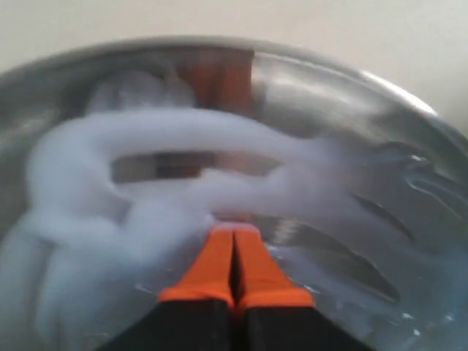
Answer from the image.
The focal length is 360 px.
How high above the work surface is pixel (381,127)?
Measured up from the work surface, pixel (381,127) is at 0.0 centimeters.

